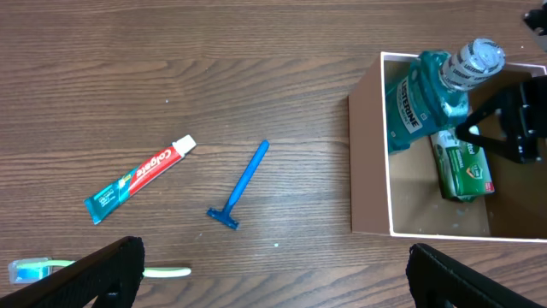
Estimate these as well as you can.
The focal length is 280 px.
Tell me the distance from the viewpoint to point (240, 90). 37.9 centimeters
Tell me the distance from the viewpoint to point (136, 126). 35.6 centimeters
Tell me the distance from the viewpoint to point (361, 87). 33.3 centimeters
